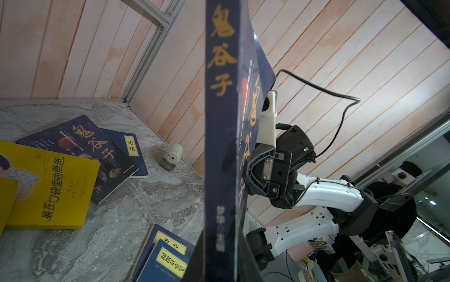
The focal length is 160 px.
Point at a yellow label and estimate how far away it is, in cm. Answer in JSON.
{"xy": [172, 243], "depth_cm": 40.4}
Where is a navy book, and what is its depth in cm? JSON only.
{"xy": [77, 138], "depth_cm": 40.2}
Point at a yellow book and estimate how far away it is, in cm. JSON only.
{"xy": [57, 177], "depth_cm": 31.7}
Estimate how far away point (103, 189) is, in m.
0.373
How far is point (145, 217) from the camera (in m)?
0.417
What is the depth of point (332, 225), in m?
0.422
